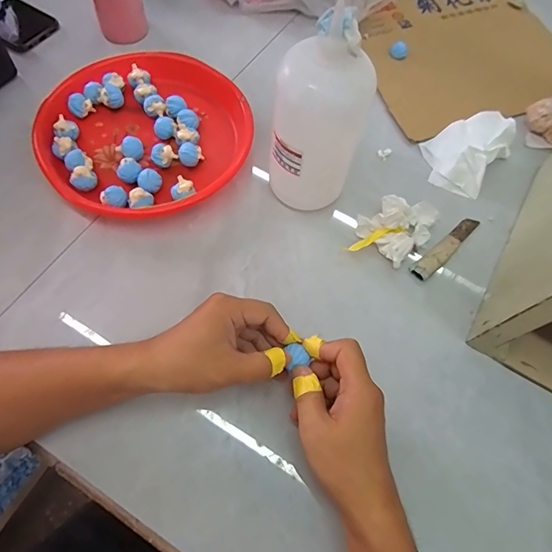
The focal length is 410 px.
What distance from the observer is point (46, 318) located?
416 mm

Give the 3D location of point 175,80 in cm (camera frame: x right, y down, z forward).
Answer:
(-13.6, -26.5, 55.1)

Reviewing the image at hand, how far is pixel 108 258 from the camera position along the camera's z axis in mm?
449

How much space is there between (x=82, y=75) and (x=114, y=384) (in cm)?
41.0

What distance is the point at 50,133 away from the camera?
1.592 feet

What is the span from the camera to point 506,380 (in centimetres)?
41.4

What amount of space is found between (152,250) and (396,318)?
0.920 feet

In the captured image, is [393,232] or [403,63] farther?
[403,63]

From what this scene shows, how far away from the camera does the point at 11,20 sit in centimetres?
69.1

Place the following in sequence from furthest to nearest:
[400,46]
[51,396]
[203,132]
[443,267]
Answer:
[400,46] > [203,132] > [443,267] > [51,396]

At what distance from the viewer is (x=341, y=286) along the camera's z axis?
45.5 centimetres

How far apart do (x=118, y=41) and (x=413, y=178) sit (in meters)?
0.470

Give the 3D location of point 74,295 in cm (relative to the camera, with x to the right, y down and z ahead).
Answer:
(-21.3, 2.1, 42.8)

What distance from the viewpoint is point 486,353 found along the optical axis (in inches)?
16.74

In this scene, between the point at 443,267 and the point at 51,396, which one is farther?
the point at 443,267

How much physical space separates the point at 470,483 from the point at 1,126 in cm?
67.3

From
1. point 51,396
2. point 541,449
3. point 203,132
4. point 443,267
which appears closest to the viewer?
point 51,396

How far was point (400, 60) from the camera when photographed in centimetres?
61.3

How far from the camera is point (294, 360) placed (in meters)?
0.364

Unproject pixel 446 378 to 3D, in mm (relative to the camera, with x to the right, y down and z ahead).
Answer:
(175, 105, 415)

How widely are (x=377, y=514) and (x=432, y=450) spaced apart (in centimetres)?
11.9

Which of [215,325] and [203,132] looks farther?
[203,132]

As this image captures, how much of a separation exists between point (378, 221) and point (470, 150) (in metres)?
0.162
